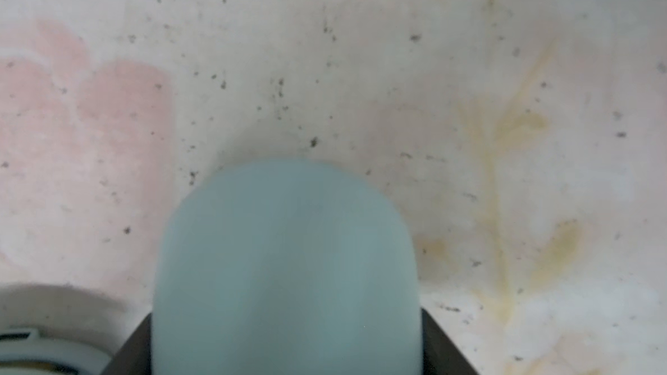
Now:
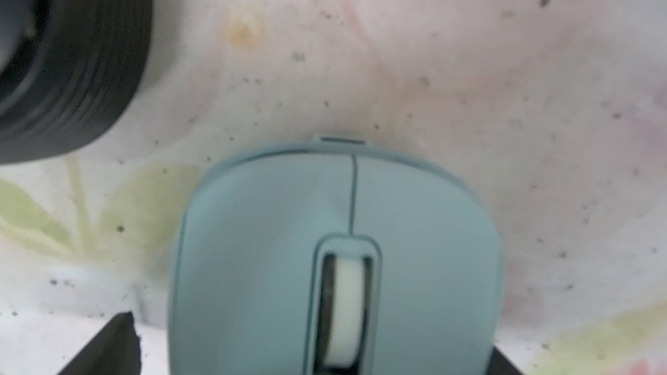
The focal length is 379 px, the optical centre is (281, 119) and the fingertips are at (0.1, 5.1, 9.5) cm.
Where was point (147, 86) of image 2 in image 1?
out of view
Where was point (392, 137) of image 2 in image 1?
[61, 321]
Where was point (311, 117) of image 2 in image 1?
out of view
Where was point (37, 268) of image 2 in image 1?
out of view
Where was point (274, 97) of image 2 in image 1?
out of view
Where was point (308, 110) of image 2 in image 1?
out of view
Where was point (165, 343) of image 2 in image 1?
out of view
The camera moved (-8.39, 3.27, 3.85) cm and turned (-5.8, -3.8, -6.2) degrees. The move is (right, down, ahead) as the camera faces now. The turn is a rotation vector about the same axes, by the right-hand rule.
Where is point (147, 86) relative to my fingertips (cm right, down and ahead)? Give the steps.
In image 1: out of view, so can't triangulate
Estimated depth ≈ 7.6 cm
Right of the camera = (x − centre x) × depth / focal length = (147 − 281) × 7.6 / 379 = -2.7 cm
Down from the camera = (y − centre y) × depth / focal length = (86 − 119) × 7.6 / 379 = -0.7 cm
Offset = (right, down, depth) − fingertips = (-2.7, -0.7, 7.6) − (0.1, 5.1, 9.5) = (-2.8, -5.8, -1.9) cm
Between the fingers? no
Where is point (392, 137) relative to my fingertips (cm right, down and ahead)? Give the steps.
In image 1: (61, 321)
Lens distortion: small
Corrected for the turn = (61, 321) rotated by (5.8, 3.8, 6.2) degrees = (85, 247)
Parallax in x = 85 − 392 = -307 px
Pixels from centre = 85 − 281 = -196 px
Depth = (focal length × move right − pixels from centre × move ahead) / parallax = (379 × (-8.39) − (-196) × 3.85) / (-307) = (-3179.81 − (-754.6)) / (-307) = -2425.21 / (-307) = 7.9 cm
Right of the camera = (x − centre x) × depth / focal length = (392 − 281) × 7.9 / 379 = 2.3 cm
Down from the camera = (y − centre y) × depth / focal length = (137 − 119) × 7.9 / 379 = 0.4 cm
Offset = (right, down, depth) − fingertips = (2.3, 0.4, 7.9) − (0.1, 5.1, 9.5) = (2.2, -4.7, -1.6) cm
Between the fingers? no
